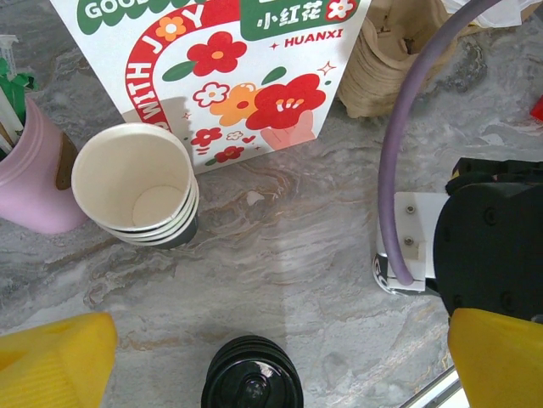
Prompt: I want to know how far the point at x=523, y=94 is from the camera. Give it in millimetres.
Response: 516 mm

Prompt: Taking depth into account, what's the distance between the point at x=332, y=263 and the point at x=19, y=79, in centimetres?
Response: 34.6 cm

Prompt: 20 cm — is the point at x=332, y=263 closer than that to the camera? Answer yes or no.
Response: no

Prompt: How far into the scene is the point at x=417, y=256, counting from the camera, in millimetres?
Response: 197 mm

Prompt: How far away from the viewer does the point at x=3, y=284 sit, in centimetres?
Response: 36.5 cm

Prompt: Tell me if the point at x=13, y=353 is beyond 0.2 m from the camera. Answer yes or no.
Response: no

